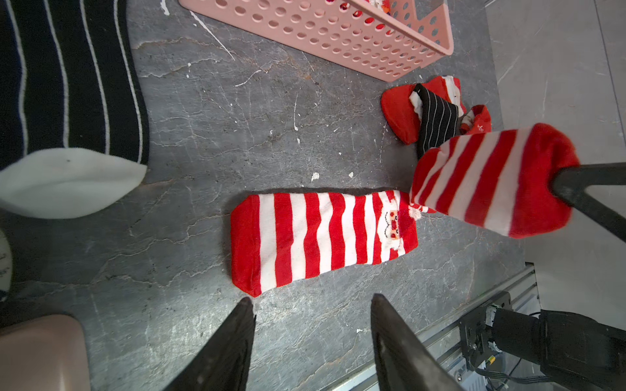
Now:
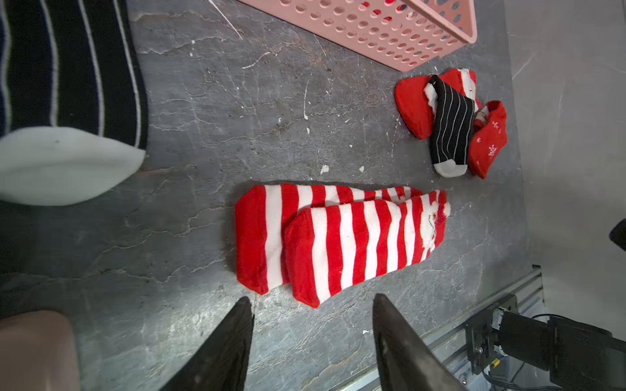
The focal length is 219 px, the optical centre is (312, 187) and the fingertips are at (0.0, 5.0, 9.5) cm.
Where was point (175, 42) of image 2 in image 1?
[172, 66]
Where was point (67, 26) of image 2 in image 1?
[75, 57]
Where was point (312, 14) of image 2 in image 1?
[299, 34]
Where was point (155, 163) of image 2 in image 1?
[156, 176]
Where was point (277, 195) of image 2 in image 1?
[270, 203]
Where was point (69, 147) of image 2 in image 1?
[79, 166]
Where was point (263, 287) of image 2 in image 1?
[256, 290]
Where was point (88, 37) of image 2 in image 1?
[94, 66]
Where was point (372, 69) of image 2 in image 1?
[358, 80]
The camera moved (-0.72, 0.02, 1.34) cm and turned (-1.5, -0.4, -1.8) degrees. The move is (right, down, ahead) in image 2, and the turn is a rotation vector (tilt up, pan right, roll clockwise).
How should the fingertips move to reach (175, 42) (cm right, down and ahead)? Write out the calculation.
In image 1: (172, 66)
Lens distortion: small, but non-square pixels can throw off triangulation
Depth by eye ≈ 15.7 cm
Right of the camera ≈ -9.8 cm
Down from the camera ≈ -9.7 cm
From the fingertips = (right, down, depth) - fingertips = (-9.8, -9.7, 15.7) - (0.0, 5.0, 9.5) = (-9.8, -14.7, 6.2) cm
Would the fingertips close on that exact spot? no
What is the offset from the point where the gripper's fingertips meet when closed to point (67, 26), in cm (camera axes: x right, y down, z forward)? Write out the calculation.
In image 1: (75, 57)
Lens distortion: small
Corrected for the turn = (75, 57) rotated by (1.5, 0.4, 1.8) degrees = (79, 43)
Disparity in y = 43 - 26 = 17 px
Pixels from centre = 43 - 187 = -144 px
Depth = (focal length × move down - pixels from centre × move ahead) / disparity = (219 × 0.02 - (-144) × 1.34) / 17 = (4.38 - (-192.96)) / 17 = 197.34 / 17 = 11.6 cm
Right of the camera ≈ -13.1 cm
Down from the camera ≈ -8.0 cm
From the fingertips = (right, down, depth) - fingertips = (-13.1, -8.0, 11.6) - (0.0, 5.0, 9.5) = (-13.1, -13.0, 2.1) cm
Would the fingertips close on that exact spot? no
